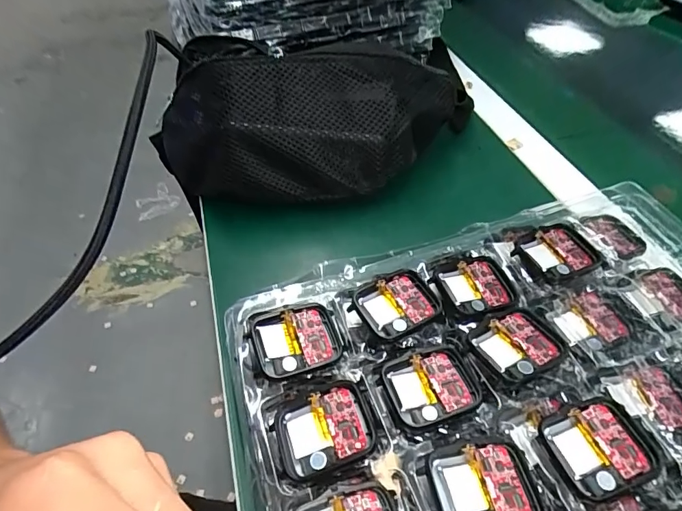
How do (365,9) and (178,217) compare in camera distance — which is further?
(178,217)

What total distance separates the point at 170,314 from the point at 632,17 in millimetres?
1186

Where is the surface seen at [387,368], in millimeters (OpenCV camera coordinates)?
(24, 58, 223)

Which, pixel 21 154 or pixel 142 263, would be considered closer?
pixel 142 263

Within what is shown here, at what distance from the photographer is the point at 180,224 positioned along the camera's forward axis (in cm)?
132.2

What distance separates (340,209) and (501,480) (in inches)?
9.28

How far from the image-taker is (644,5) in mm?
709

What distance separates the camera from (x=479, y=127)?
1.472 feet

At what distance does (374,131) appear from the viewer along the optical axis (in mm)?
341

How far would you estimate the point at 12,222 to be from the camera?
1.42 m

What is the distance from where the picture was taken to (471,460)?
0.19 meters

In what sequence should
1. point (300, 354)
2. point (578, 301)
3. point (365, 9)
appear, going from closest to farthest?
point (300, 354) → point (578, 301) → point (365, 9)

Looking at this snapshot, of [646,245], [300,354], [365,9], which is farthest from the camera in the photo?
[365,9]

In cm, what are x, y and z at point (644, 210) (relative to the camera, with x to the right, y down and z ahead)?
(20.1, -3.0, 28.7)

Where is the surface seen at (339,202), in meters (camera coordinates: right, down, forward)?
(-0.001, -0.045, 0.364)

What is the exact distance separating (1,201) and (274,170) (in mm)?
1524

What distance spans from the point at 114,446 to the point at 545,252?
0.24 m

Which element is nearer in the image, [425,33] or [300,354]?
[300,354]

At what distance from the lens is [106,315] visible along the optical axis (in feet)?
3.80

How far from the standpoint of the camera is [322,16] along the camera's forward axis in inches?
17.68

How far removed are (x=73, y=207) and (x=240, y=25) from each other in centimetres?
126.1

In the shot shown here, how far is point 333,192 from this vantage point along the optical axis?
0.36 meters

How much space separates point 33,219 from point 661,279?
5.531 ft
